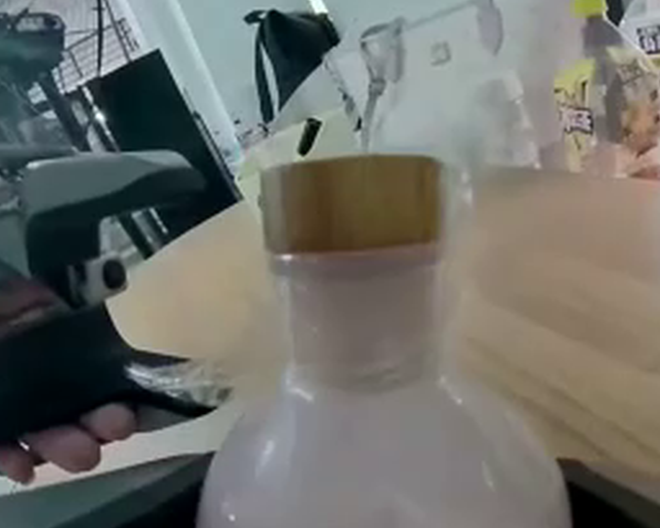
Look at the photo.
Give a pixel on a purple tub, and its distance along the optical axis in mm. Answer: No purple tub in this image
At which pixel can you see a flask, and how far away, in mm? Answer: (380, 506), 67 mm
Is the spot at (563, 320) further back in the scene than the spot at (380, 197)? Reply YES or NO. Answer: YES
